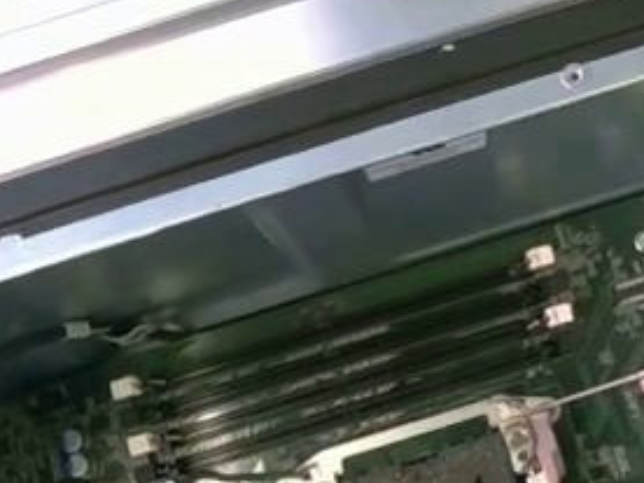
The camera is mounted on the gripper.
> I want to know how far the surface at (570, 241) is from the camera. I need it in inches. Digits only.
12.7
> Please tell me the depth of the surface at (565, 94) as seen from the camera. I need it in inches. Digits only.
7.2
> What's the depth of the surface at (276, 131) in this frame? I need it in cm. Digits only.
18.8
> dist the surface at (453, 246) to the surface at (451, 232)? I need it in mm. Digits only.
14
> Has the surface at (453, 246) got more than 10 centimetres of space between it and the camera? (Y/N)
Y
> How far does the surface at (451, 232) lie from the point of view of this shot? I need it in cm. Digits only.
31.1
